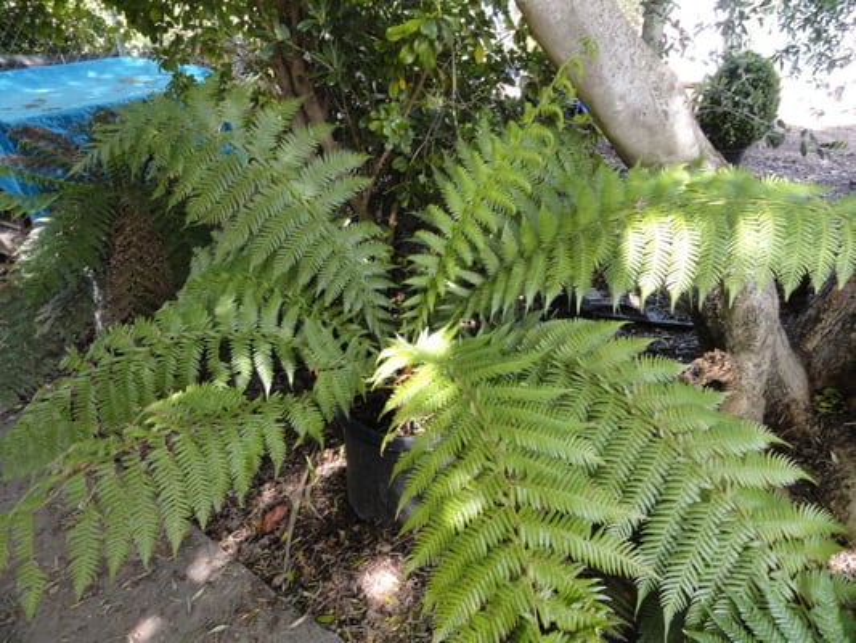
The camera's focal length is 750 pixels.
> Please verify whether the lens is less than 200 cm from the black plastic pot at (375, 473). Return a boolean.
true
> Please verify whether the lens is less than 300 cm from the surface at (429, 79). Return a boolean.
true
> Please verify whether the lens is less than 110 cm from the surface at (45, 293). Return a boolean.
false
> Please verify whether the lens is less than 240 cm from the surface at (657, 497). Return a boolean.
true
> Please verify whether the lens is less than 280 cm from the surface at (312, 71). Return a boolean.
true
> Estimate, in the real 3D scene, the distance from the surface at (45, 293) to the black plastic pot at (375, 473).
92.7 cm
